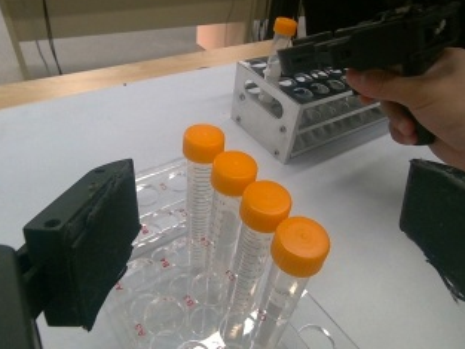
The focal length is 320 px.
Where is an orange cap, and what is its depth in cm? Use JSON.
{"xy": [204, 137], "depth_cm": 15.9}
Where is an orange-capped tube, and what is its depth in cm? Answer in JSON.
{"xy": [300, 244], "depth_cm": 11.7}
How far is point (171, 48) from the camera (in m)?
2.311
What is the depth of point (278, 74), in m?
0.335
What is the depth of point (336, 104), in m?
0.336
